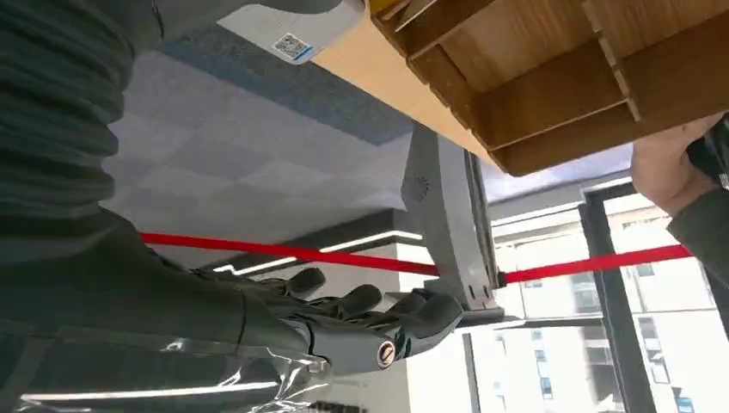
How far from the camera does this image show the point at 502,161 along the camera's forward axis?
31.0 centimetres

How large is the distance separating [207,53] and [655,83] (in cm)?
149.3

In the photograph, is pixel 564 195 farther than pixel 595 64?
Yes

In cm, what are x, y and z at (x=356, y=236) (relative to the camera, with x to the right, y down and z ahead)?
(-9.0, 27.3, 376.3)

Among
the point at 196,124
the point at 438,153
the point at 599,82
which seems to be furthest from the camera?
the point at 196,124

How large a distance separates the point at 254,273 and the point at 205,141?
319.4 cm

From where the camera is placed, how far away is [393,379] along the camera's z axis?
3.159 meters

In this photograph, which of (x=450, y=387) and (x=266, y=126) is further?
(x=450, y=387)

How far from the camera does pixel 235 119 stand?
1861mm

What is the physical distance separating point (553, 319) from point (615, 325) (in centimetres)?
54.0

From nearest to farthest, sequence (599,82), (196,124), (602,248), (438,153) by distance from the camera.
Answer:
(599,82) → (438,153) → (196,124) → (602,248)

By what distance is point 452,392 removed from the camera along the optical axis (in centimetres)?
348.7

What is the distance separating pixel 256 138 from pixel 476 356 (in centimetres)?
313.4

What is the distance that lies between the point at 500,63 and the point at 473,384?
4.068 m

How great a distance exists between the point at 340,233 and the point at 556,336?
2.258 metres

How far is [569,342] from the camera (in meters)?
3.279

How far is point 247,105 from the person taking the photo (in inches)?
68.72

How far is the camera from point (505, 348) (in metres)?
3.650

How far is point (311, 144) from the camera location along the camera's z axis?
2.174 meters

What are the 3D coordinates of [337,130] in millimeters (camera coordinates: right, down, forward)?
(-151, -428, 2026)

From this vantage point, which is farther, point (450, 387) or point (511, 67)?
point (450, 387)

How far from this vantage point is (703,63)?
0.232 meters

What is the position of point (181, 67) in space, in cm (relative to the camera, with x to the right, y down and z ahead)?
(-73.6, -56.8, 148.2)
